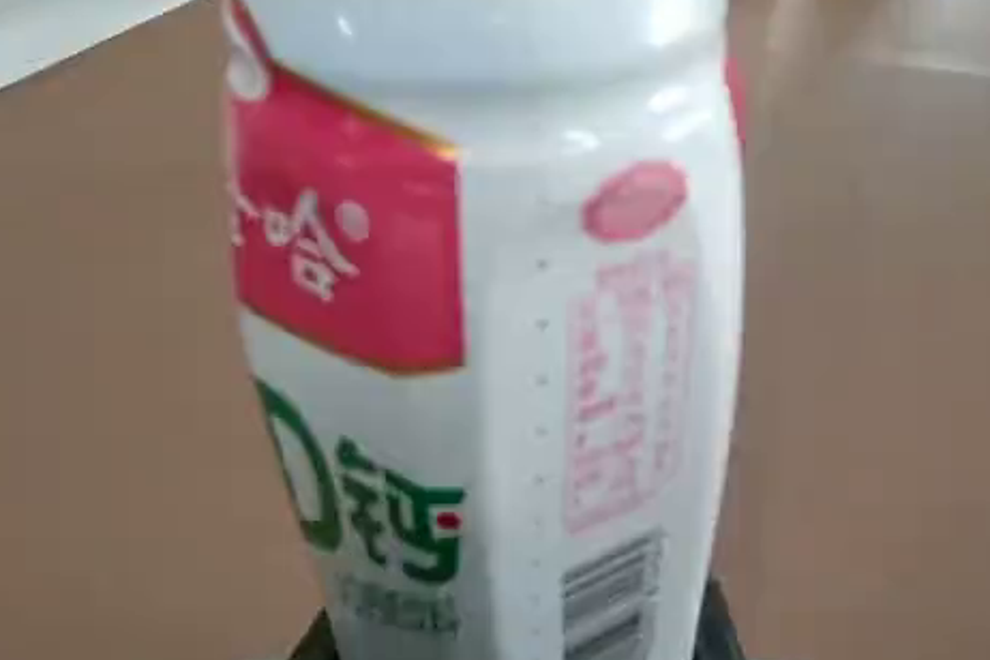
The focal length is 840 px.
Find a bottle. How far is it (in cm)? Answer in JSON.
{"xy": [485, 183], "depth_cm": 6.6}
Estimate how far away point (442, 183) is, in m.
0.07
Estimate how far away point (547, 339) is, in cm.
7.3
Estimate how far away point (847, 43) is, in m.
0.53
